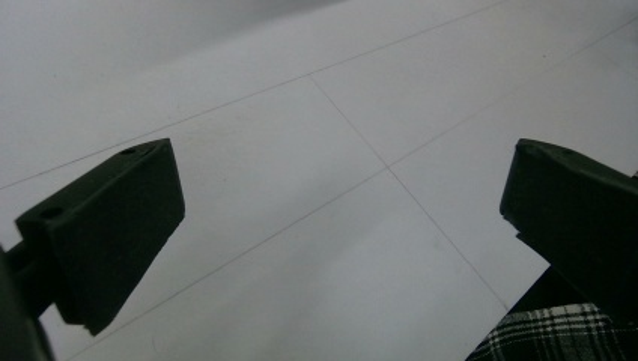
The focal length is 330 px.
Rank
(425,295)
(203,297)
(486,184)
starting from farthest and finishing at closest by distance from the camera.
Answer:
(486,184), (425,295), (203,297)

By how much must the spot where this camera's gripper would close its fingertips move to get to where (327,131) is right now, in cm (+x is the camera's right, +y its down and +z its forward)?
(0.1, -2.8, 11.2)

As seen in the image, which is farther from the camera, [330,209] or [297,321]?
[330,209]

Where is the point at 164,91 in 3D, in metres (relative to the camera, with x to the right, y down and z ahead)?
(-0.100, -0.058, 0.210)

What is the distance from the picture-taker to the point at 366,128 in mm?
228

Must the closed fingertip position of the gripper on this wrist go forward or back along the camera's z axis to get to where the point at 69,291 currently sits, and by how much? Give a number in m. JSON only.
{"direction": "back", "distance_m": 0.052}

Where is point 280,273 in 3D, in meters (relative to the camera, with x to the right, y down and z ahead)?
(-0.020, 0.048, 0.169)

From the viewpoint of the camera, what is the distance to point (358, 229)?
19.0 cm

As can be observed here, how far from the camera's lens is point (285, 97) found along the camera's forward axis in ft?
0.748

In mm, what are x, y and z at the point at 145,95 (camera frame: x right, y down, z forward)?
(-110, -54, 206)

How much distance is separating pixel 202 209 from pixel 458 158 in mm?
174

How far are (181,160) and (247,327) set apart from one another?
0.100m

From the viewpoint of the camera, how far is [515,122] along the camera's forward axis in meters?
0.262

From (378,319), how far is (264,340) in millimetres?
58

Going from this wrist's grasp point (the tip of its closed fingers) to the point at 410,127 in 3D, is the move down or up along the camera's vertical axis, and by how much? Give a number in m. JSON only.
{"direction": "up", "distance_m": 0.034}

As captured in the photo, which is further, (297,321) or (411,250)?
(411,250)

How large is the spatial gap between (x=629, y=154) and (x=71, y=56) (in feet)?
1.398

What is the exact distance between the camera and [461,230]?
0.203 meters

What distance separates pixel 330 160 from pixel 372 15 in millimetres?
165

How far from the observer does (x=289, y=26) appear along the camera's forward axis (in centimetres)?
26.5

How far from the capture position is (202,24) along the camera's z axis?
24.7cm

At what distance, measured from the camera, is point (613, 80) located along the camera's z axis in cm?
31.9

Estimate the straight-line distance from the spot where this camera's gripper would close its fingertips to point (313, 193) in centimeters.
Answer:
8.9

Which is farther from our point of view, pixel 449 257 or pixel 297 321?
pixel 449 257

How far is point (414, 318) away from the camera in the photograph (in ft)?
0.560

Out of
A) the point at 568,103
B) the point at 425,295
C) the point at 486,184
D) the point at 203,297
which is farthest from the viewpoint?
the point at 568,103

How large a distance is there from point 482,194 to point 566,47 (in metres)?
0.233
